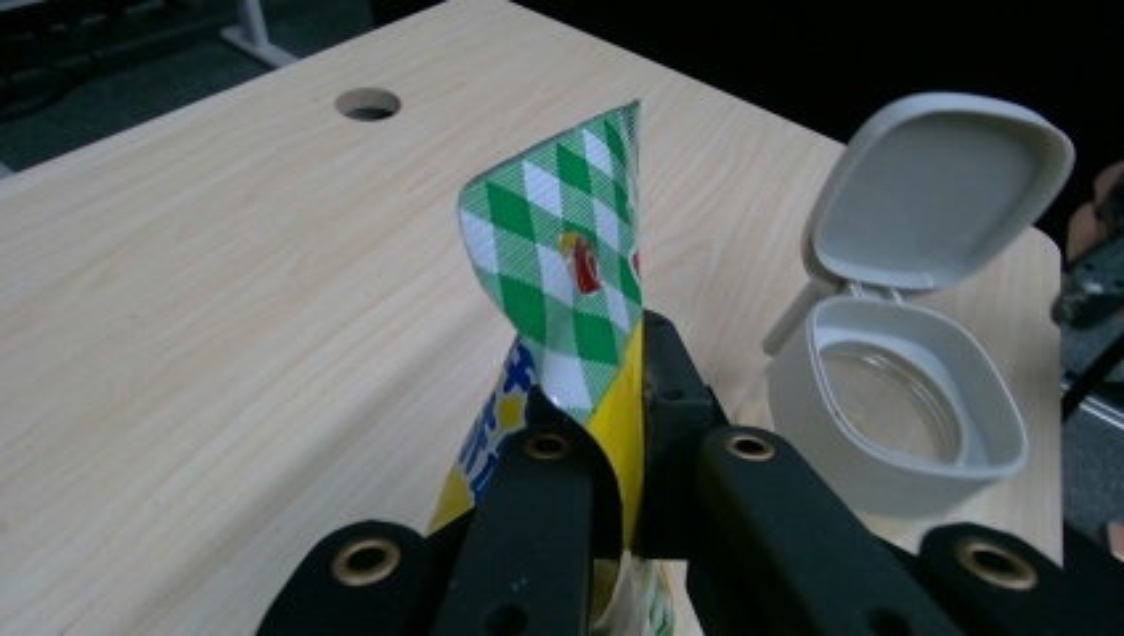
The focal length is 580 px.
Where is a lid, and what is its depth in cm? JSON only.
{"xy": [950, 173], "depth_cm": 20.4}
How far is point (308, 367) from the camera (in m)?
0.29
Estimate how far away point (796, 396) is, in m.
0.21
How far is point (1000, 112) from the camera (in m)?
0.18
